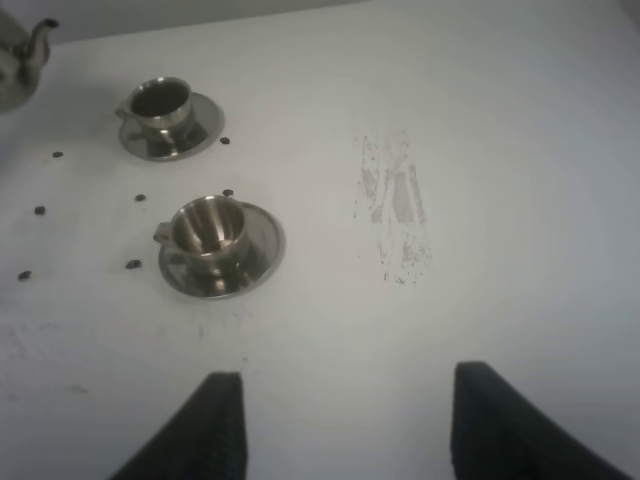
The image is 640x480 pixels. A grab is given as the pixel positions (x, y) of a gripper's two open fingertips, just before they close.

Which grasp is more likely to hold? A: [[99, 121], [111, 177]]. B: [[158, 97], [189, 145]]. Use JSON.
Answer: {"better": "B", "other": "misses"}

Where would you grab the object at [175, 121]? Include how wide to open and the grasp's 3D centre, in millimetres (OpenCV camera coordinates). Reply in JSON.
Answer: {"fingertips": [[120, 139], [209, 106]], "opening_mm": 86, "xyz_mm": [-141, -112, 561]}

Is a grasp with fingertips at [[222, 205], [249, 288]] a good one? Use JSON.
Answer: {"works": true}

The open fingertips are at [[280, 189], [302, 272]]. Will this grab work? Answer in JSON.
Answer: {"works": false, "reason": "misses"}

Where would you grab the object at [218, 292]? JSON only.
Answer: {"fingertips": [[158, 275], [266, 232]]}

